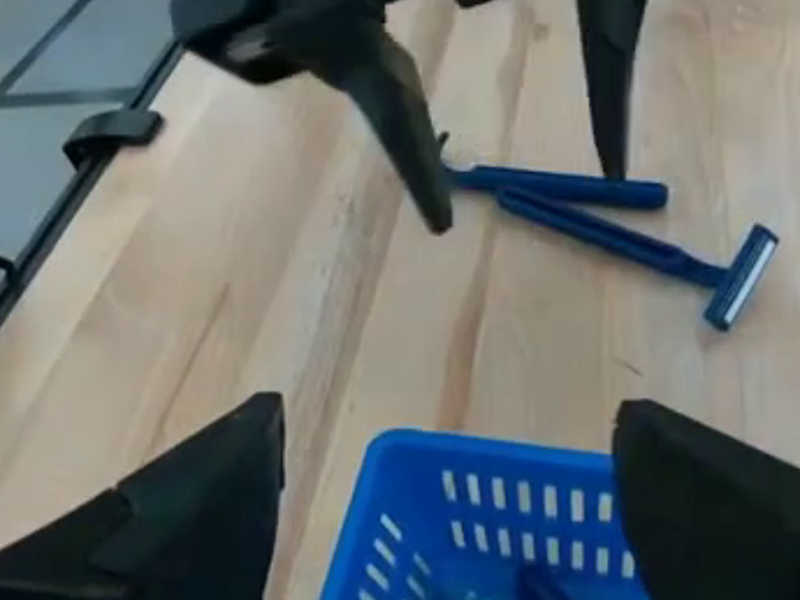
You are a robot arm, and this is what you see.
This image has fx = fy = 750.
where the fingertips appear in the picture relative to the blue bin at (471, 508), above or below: above
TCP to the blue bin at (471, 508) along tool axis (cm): 8.5
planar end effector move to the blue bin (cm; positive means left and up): [-1.8, -7.7]
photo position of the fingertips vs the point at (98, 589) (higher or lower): higher
